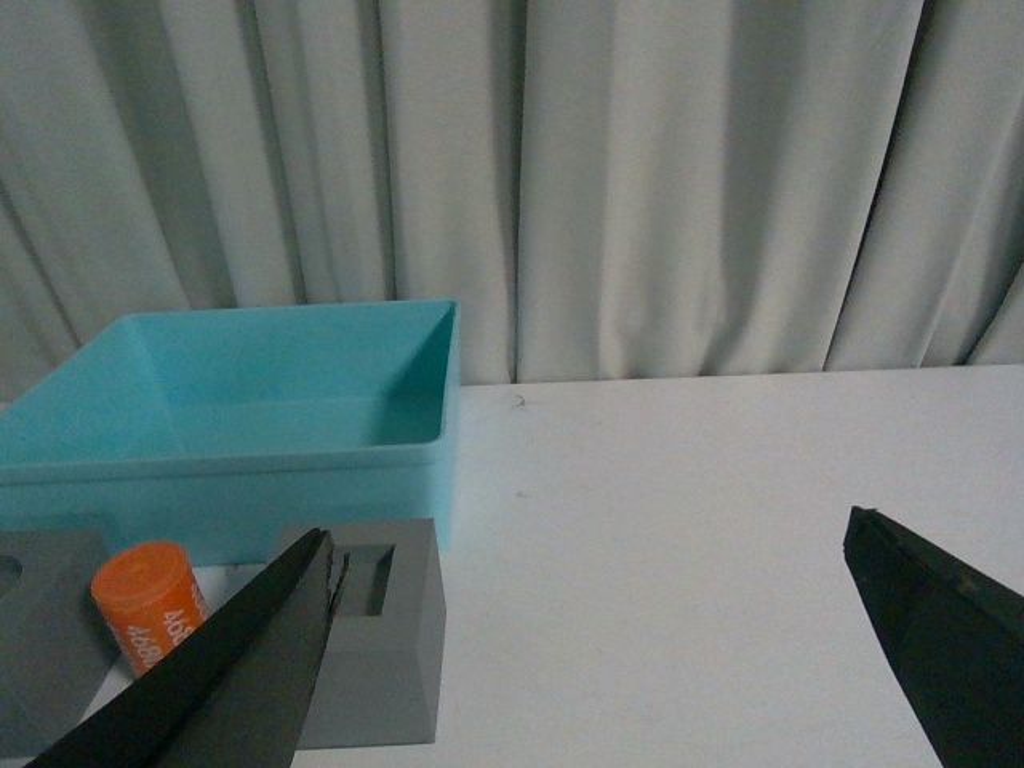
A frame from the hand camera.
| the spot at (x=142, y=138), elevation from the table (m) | 0.247 |
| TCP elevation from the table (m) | 0.261 |
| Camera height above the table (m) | 0.332 |
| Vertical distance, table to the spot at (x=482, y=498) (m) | 0.000 |
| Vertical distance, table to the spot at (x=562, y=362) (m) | 0.022 |
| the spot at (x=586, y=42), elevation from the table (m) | 0.309 |
